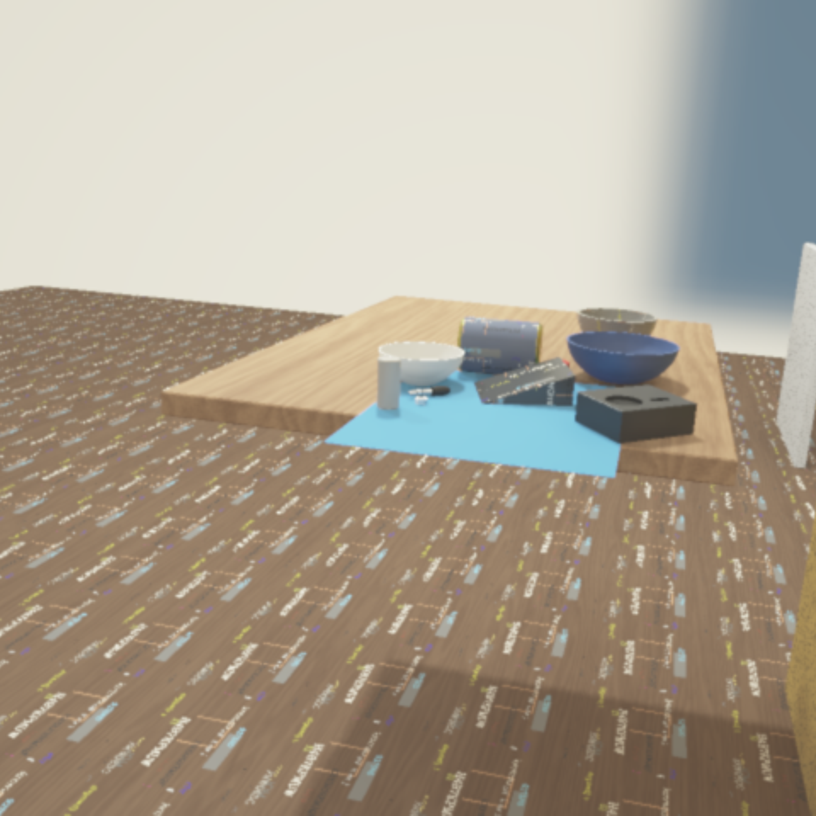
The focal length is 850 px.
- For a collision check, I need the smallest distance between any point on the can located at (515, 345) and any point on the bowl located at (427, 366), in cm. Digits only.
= 0.7
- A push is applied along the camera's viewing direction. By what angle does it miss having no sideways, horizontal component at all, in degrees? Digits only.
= 74
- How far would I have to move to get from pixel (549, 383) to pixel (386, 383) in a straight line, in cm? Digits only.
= 19.6
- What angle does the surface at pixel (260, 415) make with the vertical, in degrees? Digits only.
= 0
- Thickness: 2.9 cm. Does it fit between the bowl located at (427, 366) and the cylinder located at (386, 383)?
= yes
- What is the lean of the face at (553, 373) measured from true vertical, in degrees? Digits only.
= 72
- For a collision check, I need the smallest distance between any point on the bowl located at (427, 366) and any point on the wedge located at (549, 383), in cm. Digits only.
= 3.0
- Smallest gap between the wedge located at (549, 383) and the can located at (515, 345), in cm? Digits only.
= 0.9
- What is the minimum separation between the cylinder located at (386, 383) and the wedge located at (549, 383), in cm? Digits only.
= 9.9
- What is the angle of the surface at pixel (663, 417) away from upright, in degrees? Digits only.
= 1
